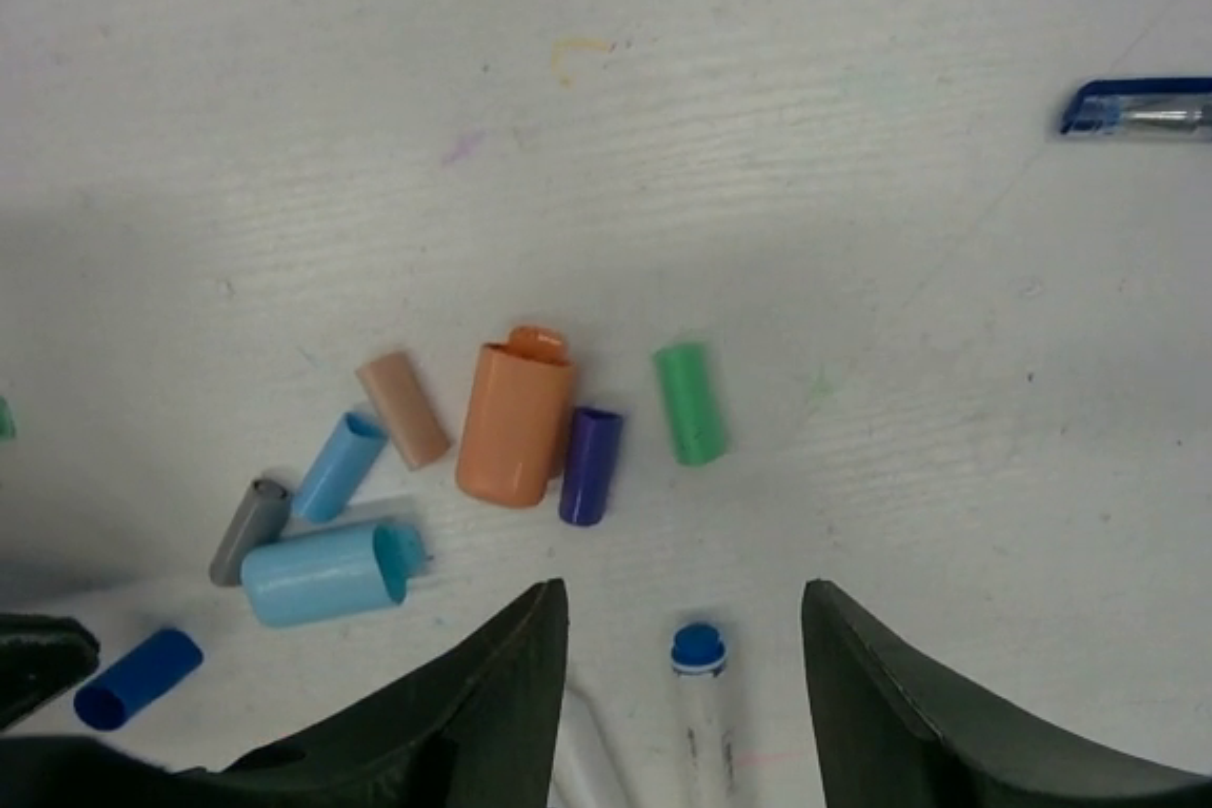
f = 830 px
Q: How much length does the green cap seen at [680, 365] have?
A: Around 0.031 m long.
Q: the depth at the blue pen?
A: Depth: 0.190 m.
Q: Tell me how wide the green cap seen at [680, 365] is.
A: About 0.013 m, judging by the image.
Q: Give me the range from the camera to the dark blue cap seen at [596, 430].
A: The depth is 0.211 m.
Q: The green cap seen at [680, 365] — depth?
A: 0.207 m, roughly.
